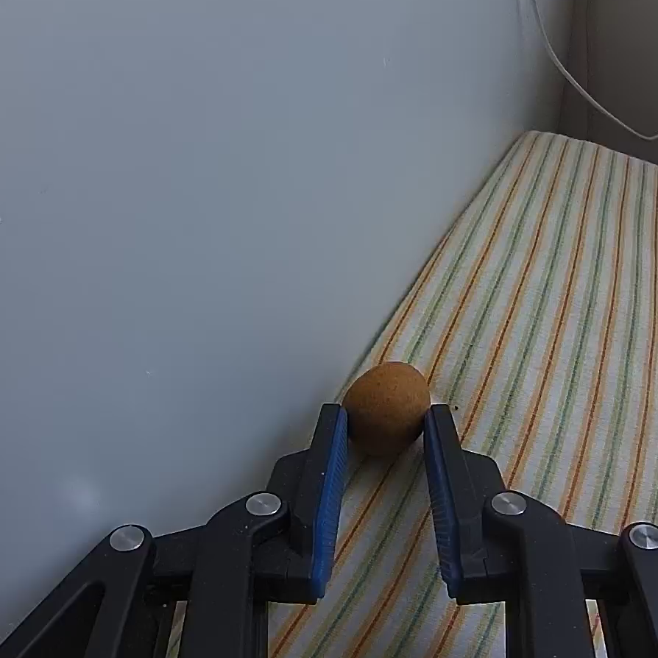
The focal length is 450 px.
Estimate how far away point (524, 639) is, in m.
0.047
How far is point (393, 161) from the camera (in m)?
0.122
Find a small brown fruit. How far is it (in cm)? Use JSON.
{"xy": [388, 402], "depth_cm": 11.8}
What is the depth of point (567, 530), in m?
0.067
